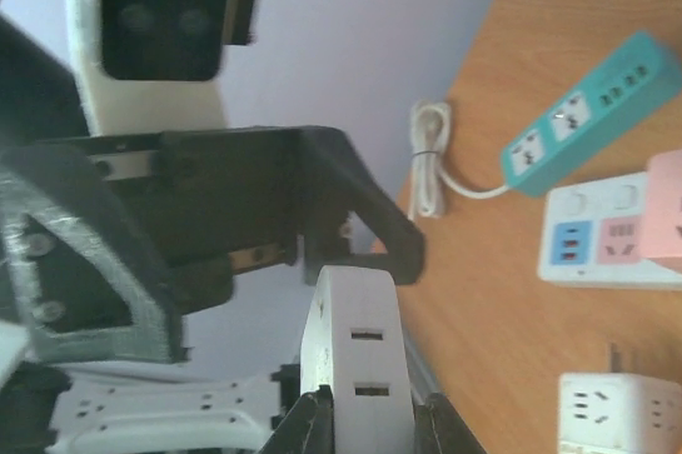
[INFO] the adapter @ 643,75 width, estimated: 56mm
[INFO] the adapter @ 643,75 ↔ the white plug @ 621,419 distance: 242mm
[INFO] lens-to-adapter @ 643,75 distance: 355mm
